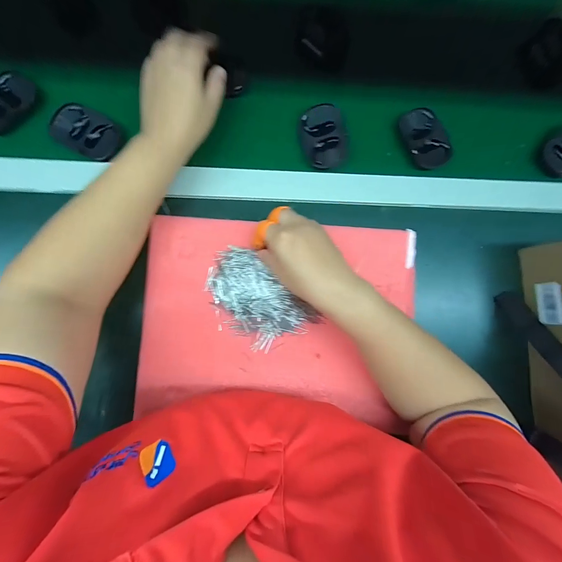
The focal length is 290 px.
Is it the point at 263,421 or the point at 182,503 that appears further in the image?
the point at 263,421

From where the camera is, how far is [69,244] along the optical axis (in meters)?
0.27

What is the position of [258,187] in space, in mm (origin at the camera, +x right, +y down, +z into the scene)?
(-31, -130, 408)

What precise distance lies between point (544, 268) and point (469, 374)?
7.37 inches

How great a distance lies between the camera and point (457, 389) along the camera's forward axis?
311 mm

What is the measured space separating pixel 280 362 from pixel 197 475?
0.17m

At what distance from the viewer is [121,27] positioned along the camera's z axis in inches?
16.93

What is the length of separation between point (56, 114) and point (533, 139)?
0.66 metres

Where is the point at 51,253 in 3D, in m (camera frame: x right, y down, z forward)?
(-0.204, -0.024, 0.259)

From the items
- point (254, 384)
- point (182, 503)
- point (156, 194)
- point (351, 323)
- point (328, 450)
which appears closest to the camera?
point (182, 503)

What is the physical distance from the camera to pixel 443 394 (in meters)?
0.31

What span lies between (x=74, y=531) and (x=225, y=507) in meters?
0.08

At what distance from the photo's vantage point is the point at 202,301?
37.0cm

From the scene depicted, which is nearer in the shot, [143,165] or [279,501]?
[279,501]

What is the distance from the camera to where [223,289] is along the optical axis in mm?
367

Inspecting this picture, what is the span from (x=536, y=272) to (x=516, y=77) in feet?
1.05

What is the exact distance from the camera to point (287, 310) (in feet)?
1.22

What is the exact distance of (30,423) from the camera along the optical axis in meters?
0.19

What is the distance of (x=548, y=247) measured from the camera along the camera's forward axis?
0.37m

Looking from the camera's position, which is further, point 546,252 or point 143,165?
point 546,252

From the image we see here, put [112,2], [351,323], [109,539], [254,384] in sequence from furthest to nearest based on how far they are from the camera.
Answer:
1. [112,2]
2. [254,384]
3. [351,323]
4. [109,539]

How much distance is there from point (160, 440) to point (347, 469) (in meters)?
0.14

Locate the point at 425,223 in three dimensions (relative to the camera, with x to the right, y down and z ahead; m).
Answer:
(0.205, -0.082, 0.413)
